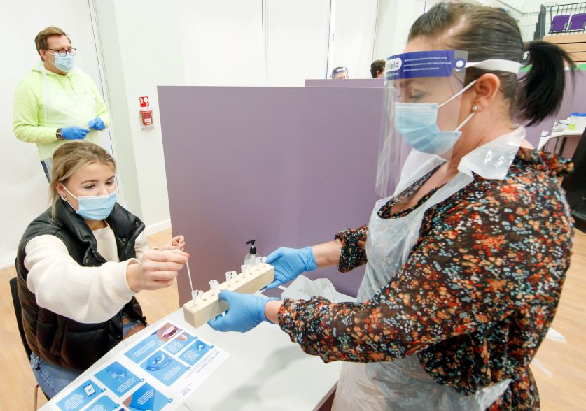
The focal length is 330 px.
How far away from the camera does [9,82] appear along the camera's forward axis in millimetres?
2210

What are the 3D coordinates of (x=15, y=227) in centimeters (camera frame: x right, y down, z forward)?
(-207, 16, 245)

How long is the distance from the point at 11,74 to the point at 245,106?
205 centimetres

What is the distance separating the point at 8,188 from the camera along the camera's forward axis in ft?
7.73

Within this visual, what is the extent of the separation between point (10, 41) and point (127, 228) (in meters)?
1.96

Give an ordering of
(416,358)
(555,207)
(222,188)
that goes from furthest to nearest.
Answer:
1. (222,188)
2. (416,358)
3. (555,207)

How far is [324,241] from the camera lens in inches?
49.9

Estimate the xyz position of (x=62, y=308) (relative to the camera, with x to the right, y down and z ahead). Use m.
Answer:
(-0.58, 0.26, 0.84)

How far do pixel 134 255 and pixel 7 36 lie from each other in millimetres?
2003

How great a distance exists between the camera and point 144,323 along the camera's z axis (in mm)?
1336

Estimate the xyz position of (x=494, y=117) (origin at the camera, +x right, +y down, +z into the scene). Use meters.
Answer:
(0.38, -0.17, 0.63)

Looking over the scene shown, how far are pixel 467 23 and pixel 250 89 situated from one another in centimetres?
76

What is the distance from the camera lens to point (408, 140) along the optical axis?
724 mm

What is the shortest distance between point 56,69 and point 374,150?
82.5 inches

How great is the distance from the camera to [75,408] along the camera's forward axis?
75 centimetres

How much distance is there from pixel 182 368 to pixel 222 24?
3085 mm

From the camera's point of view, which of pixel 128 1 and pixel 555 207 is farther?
pixel 128 1

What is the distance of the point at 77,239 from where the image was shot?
1011mm

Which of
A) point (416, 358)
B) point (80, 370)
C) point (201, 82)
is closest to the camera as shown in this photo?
point (416, 358)

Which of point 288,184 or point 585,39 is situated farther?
point 585,39

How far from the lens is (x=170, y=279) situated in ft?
2.78

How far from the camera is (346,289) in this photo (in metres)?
1.30

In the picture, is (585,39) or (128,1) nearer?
(128,1)
